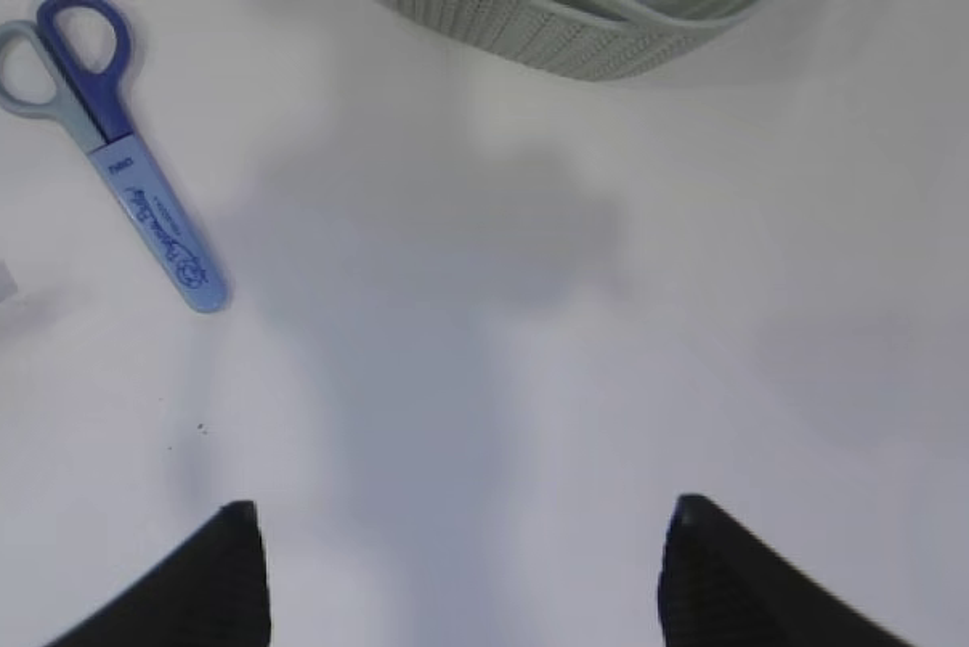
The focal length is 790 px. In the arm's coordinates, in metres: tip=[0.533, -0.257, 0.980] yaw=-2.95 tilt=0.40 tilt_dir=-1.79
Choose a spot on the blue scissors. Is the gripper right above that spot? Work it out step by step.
Blue scissors: at (106, 137)
Where the gripper would land: (371, 389)
Gap right in the picture ≈ -0.094 m
Gap up in the picture ≈ 0.094 m
Picture right, in the arm's axes = (cos(yaw), sin(yaw)) = (cos(-2.95), sin(-2.95)) = (-0.982, -0.190)
Picture up, in the arm's axes = (-sin(yaw), cos(yaw)) = (0.190, -0.982)
Move = gap right * picture right + gap up * picture up = -0.094 * (-0.982, -0.190) + 0.094 * (0.190, -0.982) = (0.110, -0.074) m
Target = tip + move = (0.533, -0.257) + (0.110, -0.074) = (0.643, -0.331) m
Distance to move = sqrt(0.110^2 + (-0.074)^2) = 0.133 m
Lined up (within 0.02 m)? 0.133 >= 0.02, so no
